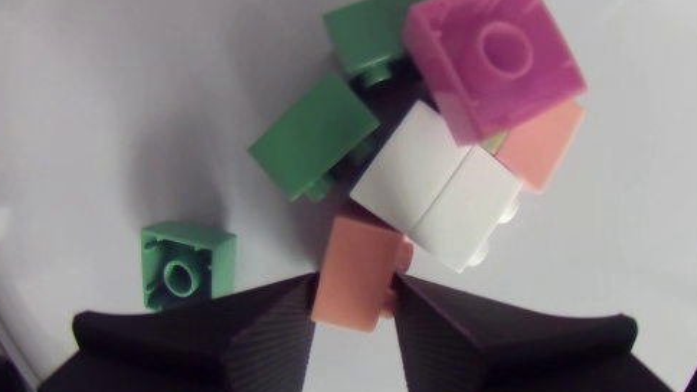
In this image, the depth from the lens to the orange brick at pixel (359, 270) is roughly 8.8cm.
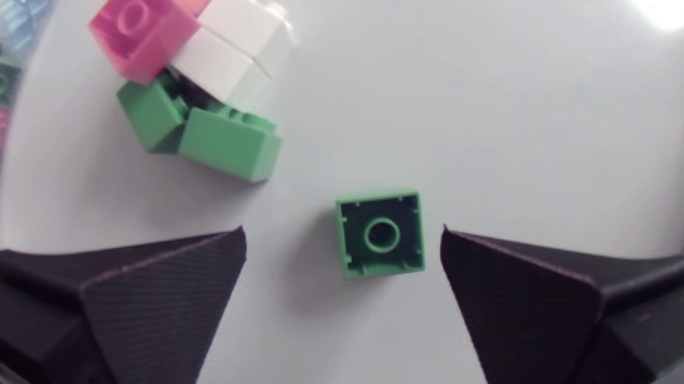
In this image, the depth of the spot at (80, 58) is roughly 14.0cm.
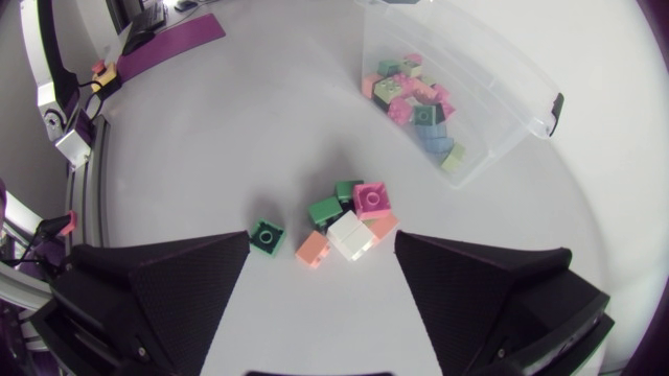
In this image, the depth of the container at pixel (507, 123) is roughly 17.5cm.
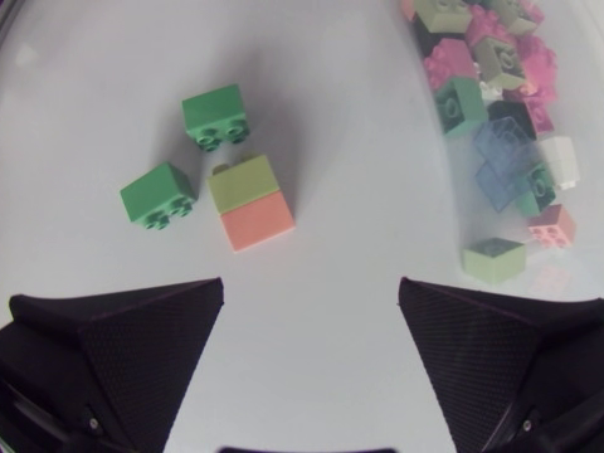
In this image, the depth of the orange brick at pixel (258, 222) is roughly 13.1cm.
